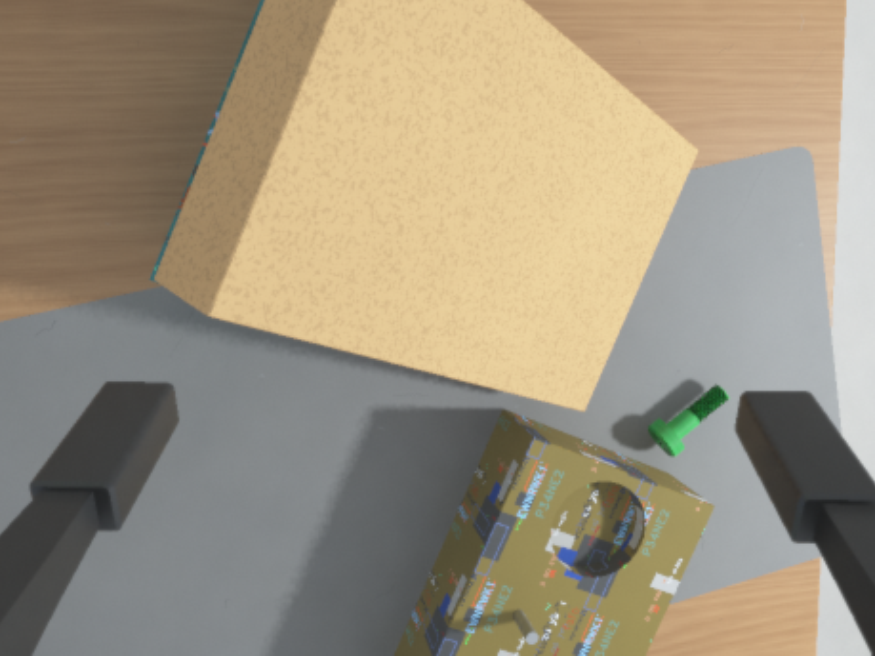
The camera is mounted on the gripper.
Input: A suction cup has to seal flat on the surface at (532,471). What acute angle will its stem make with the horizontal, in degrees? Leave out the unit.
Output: 89
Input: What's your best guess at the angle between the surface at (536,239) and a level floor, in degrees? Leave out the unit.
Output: 33
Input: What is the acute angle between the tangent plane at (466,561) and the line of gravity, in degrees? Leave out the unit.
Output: 1
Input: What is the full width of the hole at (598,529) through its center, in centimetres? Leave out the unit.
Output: 4.5
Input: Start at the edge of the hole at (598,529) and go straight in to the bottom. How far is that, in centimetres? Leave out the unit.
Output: 1.2
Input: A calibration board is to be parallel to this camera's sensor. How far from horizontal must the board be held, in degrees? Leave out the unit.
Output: 16
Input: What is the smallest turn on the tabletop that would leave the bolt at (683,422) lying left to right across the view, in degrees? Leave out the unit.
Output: 37
